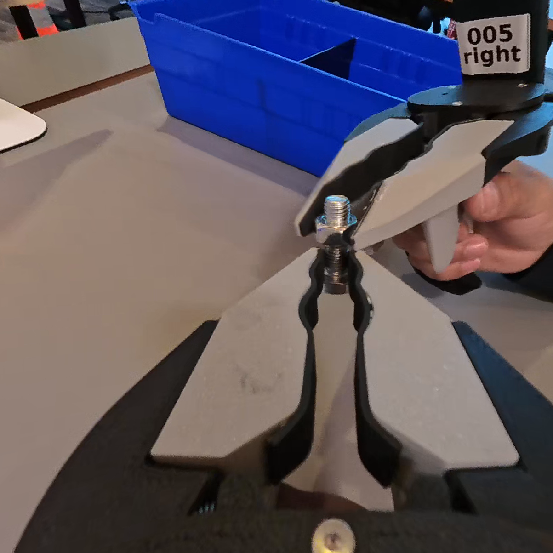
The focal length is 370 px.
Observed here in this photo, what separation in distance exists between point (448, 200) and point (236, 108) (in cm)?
29.7

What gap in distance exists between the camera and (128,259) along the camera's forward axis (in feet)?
0.964

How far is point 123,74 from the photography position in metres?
0.514

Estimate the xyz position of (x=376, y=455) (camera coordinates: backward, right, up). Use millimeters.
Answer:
(-70, 21, -36)

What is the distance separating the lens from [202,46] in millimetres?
351

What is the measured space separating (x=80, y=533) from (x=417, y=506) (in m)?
0.050

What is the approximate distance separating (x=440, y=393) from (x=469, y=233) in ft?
0.562

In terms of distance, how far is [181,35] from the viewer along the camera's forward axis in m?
0.357

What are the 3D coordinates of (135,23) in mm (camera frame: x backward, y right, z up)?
(-653, -212, 406)

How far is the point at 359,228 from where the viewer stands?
12.9cm

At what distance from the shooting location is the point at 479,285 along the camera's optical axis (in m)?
0.252

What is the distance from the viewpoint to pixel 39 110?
43.9cm

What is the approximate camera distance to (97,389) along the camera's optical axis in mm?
225

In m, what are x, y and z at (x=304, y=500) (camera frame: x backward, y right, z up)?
(-0.182, 0.016, -0.112)

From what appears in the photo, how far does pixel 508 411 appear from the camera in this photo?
0.212 feet
